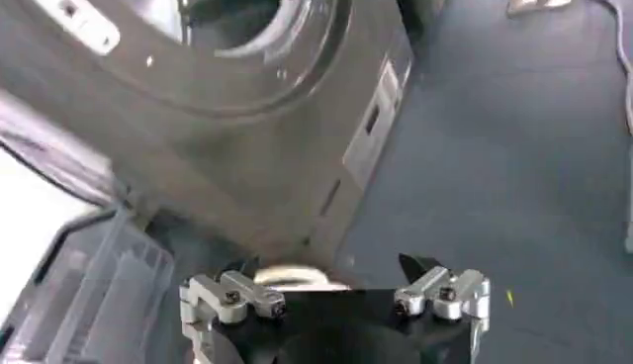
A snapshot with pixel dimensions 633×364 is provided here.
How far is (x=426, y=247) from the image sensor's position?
1.910ft

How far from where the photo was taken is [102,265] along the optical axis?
0.661m

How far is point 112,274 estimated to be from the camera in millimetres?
678

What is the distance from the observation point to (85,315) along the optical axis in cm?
60.9
